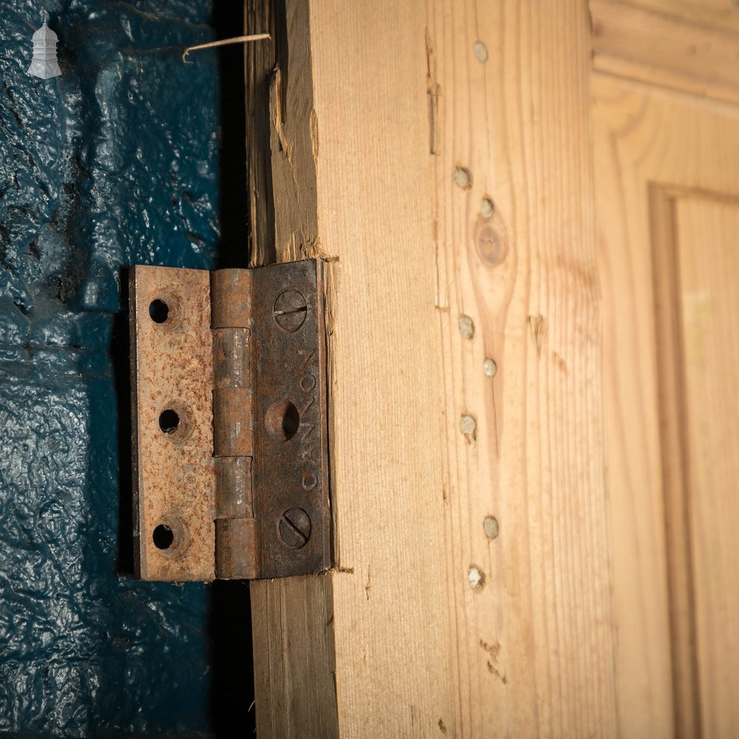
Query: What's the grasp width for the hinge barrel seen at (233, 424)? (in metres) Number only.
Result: 0.010
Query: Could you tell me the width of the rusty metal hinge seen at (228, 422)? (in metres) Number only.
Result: 0.047
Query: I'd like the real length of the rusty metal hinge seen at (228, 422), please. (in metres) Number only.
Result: 0.075
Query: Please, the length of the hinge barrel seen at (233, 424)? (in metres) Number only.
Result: 0.076
